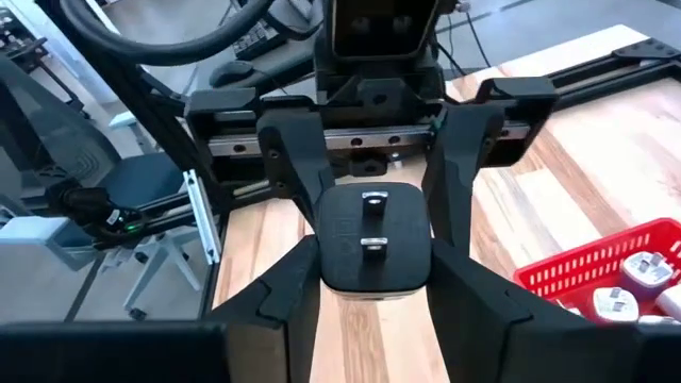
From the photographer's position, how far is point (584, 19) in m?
2.171

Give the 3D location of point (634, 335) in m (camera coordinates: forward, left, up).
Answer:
(0.037, -0.032, -0.015)

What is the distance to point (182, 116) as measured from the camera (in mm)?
482

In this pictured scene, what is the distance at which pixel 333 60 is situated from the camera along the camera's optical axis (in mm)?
166

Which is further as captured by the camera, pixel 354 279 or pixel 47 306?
pixel 47 306

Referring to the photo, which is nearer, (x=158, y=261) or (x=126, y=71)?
(x=126, y=71)

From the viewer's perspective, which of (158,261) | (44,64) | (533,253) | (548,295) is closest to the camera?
(548,295)

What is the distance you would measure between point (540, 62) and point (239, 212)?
597mm

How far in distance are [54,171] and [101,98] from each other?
336.7 centimetres

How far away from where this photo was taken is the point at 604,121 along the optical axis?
0.484 m

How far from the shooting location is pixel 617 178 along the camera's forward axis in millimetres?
420

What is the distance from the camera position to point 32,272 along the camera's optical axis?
6.857 ft

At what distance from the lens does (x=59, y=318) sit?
1.745 meters

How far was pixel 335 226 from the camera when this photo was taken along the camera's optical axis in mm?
98

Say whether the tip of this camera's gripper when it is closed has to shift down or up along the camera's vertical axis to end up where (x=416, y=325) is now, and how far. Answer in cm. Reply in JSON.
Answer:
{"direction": "down", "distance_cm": 12.6}

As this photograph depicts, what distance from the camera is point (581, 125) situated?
49.5 cm

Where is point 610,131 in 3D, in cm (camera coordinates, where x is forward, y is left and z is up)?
(47.1, -37.0, 8.6)

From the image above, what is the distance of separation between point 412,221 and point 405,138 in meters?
0.093

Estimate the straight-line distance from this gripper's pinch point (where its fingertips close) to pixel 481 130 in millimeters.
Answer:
87

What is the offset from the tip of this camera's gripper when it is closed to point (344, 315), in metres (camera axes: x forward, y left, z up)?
(0.305, 0.007, -0.127)

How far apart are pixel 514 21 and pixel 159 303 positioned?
2.818m

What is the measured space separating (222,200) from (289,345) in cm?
56.8

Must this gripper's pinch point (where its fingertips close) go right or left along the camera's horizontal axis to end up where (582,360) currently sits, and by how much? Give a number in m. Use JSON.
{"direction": "right", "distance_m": 0.020}

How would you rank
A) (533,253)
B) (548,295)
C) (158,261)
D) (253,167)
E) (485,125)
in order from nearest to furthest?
(485,125), (253,167), (548,295), (533,253), (158,261)

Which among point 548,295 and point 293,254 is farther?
point 548,295

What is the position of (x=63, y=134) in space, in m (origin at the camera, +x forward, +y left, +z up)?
(1.463, 1.186, 0.253)

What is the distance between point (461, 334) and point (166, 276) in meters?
1.912
